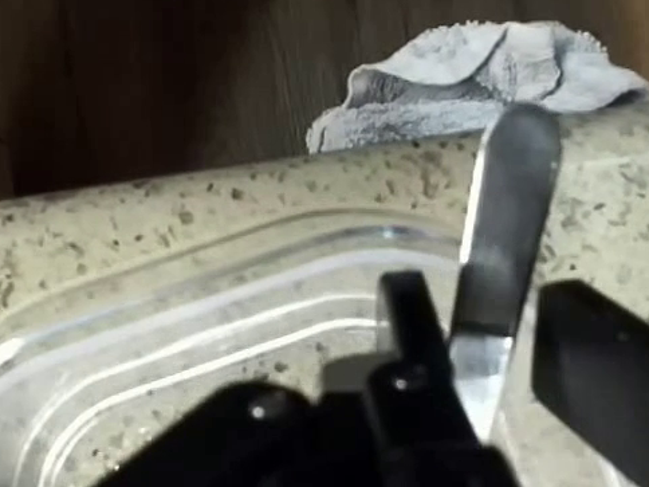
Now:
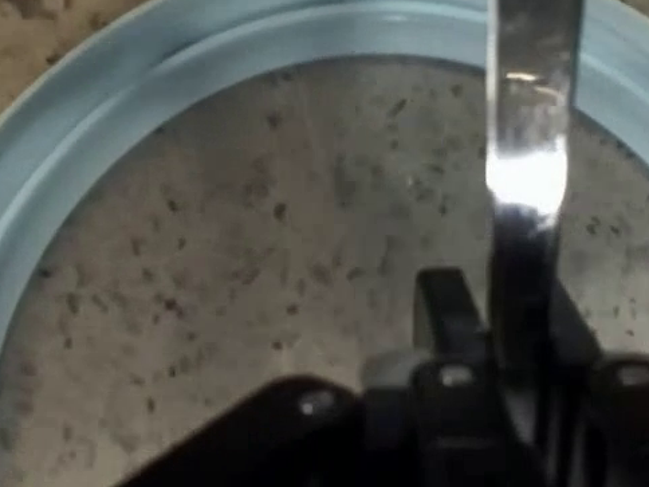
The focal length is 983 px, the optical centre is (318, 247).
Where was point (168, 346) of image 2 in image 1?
out of view
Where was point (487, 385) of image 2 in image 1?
on the gripper
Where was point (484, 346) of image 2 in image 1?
on the gripper
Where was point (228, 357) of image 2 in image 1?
out of view
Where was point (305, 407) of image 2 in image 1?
on the gripper
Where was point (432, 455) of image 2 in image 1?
on the gripper
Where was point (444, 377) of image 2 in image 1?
on the gripper
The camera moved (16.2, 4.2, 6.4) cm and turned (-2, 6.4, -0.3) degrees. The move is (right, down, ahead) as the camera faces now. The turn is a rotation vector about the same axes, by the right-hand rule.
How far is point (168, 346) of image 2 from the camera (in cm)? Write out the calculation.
Match in image 1: out of view, so can't triangulate
Estimated depth ≈ 18.3 cm
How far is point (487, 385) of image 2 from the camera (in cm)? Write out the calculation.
Match in image 1: it moves with the camera, so can't triangulate
Estimated depth ≈ 12.8 cm
